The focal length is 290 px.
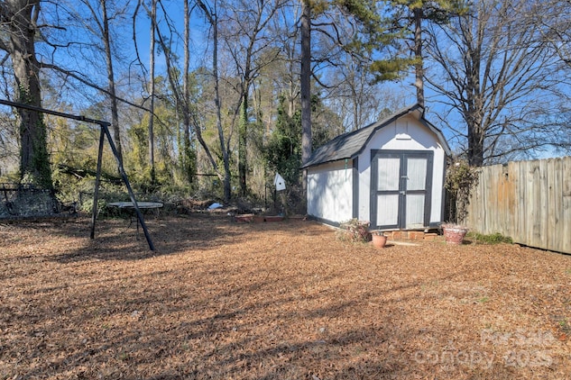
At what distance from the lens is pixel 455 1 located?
32.7 ft

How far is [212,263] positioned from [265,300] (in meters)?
1.67

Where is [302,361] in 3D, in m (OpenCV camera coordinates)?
(0.13, 1.27, 2.16)

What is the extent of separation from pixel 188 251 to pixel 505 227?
21.8 feet

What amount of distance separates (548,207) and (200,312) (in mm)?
6347

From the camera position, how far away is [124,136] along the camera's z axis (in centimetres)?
2114

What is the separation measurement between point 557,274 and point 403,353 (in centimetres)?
352

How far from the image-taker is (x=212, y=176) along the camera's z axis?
48.3 ft

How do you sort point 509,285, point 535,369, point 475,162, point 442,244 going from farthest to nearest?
point 475,162 > point 442,244 > point 509,285 > point 535,369

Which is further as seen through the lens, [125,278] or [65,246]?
[65,246]

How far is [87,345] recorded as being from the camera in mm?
2312

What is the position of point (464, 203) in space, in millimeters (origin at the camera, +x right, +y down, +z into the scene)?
(4561, 355, 7435)

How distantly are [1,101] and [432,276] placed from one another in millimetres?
6493

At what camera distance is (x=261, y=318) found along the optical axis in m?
2.82

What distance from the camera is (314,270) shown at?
170 inches

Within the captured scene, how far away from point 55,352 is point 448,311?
349 centimetres

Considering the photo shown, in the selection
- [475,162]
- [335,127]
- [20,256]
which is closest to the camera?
[20,256]

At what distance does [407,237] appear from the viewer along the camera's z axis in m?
7.11

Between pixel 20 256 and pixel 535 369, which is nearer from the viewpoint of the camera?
pixel 535 369

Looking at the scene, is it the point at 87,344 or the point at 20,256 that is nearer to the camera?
the point at 87,344

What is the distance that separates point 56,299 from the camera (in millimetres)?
3134

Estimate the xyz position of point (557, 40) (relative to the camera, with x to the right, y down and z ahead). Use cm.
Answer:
(703, -388, 751)

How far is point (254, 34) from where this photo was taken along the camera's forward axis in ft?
42.7
